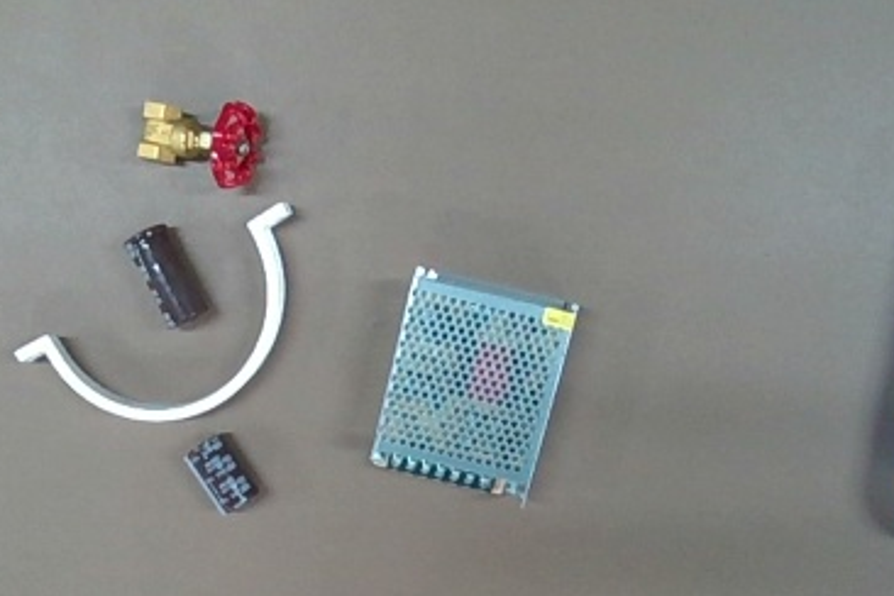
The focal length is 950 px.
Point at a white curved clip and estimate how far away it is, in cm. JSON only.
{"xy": [37, 350], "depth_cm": 60.3}
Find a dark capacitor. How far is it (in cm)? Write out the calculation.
Pixel: (157, 257)
Edges: (145, 231), (194, 318)
Apparent size = √((194 − 145)² + (318 − 231)²) = 100 px
True size ≈ 6.1 cm
Depth = focal length × true size ÷ apparent size = 950 × 6.1 ÷ 100 = 58.0 cm
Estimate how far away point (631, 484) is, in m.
0.617
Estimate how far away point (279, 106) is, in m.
0.590
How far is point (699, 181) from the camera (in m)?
0.581
